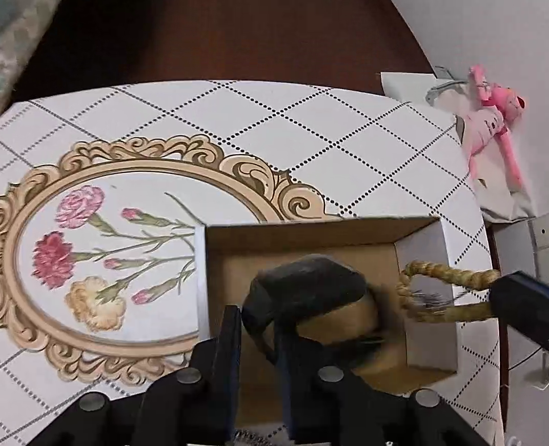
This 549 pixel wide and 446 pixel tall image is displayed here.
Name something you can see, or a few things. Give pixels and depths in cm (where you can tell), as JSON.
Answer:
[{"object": "tan wooden bead bracelet", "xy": [445, 294]}, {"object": "open cardboard box", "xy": [301, 238], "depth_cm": 22.5}]

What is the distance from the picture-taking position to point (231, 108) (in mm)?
284

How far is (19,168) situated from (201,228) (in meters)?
0.21

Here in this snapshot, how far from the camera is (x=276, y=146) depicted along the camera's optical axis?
0.28 meters

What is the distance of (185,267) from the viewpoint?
0.768 ft

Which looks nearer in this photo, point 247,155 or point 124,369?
point 124,369

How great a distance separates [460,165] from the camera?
0.32 m

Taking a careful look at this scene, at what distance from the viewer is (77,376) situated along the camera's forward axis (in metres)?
0.19

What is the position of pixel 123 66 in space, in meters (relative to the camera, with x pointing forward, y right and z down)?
(0.788, -0.448, -0.479)

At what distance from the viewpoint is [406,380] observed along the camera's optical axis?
0.19 m

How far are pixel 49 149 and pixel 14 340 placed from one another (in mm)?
179

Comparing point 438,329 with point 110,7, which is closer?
point 438,329

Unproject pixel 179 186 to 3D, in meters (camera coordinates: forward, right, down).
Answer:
(0.252, -0.078, -0.030)

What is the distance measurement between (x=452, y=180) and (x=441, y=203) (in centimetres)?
3.9

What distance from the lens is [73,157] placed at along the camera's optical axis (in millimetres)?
240

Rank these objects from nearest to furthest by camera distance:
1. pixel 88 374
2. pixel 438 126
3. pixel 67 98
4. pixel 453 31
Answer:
1. pixel 88 374
2. pixel 67 98
3. pixel 438 126
4. pixel 453 31

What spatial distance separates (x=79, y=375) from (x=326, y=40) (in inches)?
45.00

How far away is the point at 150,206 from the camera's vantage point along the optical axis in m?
0.24
